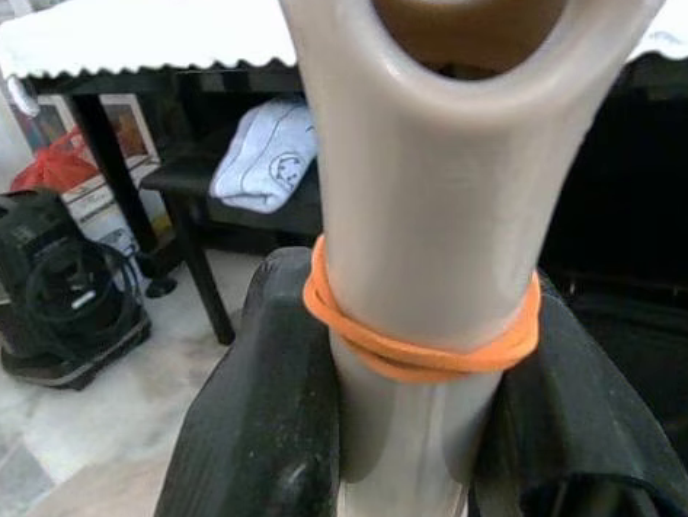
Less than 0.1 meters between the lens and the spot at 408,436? Yes
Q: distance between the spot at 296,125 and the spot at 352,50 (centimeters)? ~97.5 centimeters
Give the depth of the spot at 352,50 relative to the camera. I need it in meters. ~0.054 meters
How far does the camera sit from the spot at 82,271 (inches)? ~50.3 inches
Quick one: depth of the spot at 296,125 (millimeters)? ~1003 millimeters
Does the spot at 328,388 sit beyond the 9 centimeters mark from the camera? No
